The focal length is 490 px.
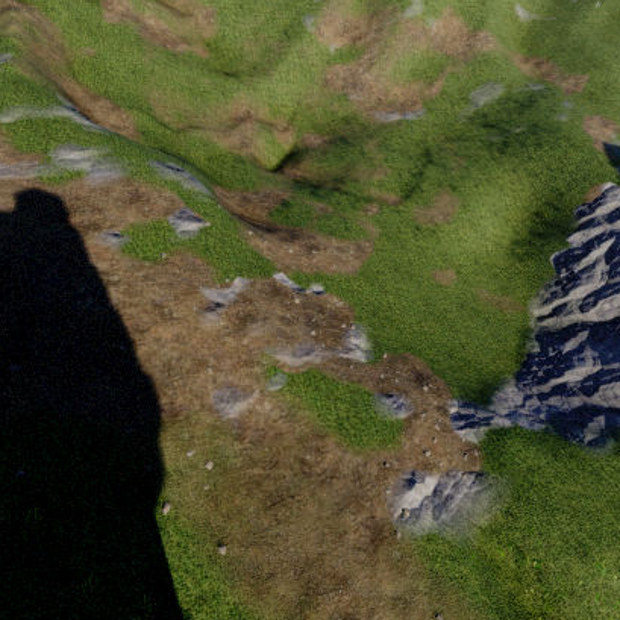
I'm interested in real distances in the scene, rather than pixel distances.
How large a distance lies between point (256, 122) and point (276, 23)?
1168 centimetres

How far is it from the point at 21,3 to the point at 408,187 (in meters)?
29.2

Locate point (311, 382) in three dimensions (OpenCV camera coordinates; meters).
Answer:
(0.15, 2.94, 21.14)

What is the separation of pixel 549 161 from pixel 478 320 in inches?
651

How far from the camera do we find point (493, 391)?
82.2ft

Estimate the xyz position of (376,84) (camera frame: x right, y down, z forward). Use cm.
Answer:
(616, -2088, 4209)

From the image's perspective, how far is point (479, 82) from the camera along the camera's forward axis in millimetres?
42213

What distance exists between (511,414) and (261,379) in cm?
1209

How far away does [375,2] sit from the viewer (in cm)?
4380

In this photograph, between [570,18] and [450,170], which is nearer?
[450,170]

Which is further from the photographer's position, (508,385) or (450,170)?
(450,170)

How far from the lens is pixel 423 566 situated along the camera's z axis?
17.3 metres

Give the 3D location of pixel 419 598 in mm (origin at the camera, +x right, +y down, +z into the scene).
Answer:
(3605, 9139, 16623)

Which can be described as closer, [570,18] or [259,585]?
[259,585]

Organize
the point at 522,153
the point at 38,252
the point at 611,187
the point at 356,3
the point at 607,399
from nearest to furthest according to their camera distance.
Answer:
the point at 38,252
the point at 607,399
the point at 611,187
the point at 522,153
the point at 356,3

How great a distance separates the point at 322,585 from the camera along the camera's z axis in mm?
16362

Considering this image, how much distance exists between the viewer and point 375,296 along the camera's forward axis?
2832 centimetres

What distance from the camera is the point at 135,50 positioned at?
36165mm

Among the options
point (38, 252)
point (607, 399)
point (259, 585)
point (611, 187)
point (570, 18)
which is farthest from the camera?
point (570, 18)

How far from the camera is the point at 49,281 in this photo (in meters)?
20.6

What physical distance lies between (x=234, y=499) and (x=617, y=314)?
2546cm

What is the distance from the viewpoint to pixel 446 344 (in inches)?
1080

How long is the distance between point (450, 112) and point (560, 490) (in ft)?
108
